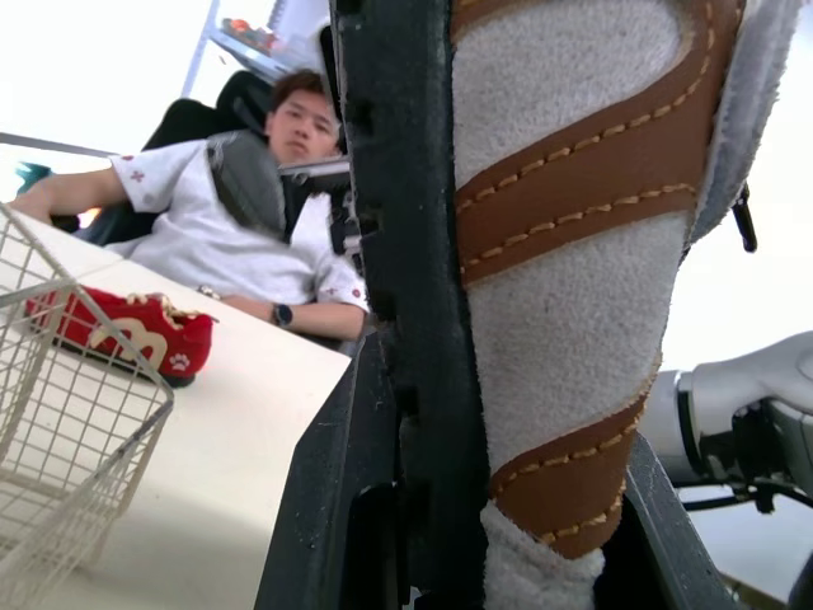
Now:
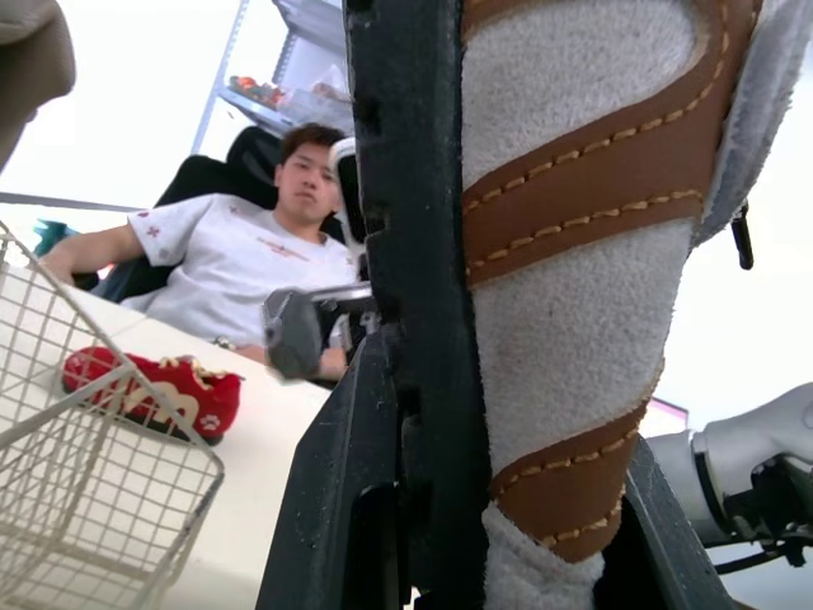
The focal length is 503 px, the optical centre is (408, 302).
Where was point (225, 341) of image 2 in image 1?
[209, 290]
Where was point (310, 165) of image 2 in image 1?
[302, 114]
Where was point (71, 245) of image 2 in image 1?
[50, 186]
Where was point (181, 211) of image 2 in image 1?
[166, 156]
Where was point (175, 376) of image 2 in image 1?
[144, 313]
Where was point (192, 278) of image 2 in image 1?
[177, 226]
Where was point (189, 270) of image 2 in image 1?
[175, 217]
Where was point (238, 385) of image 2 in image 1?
[210, 326]
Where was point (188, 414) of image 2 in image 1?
[156, 353]
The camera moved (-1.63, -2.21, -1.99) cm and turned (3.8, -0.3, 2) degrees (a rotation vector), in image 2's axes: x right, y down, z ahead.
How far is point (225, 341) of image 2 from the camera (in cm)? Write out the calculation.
Same point in image 1: (209, 290)
Lens distortion: small
Without the rotation = (209, 290) rotated by (-3.8, 0.3, -2) degrees = (212, 330)
Shift in x = 212 − 225 = -13 px
Pixels from centre = 212 − 408 = -196 px
Depth = (focal length × move right − pixels from centre × move ahead) / shift = (503 × (-1.63) − (-196) × (-1.99)) / (-13) = (-819.89 − 390.04) / (-13) = -1209.93 / (-13) = 93.1 cm
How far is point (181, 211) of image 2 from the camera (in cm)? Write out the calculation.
Same point in image 1: (166, 156)
Lens distortion: small
Without the rotation = (166, 156) rotated by (-3.8, 0.3, -2) degrees = (169, 200)
Shift in x = 169 − 181 = -12 px
Pixels from centre = 169 − 408 = -239 px
Depth = (focal length × move right − pixels from centre × move ahead) / shift = (503 × (-1.63) − (-239) × (-1.99)) / (-12) = (-819.89 − 475.61) / (-12) = -1295.5 / (-12) = 108.0 cm
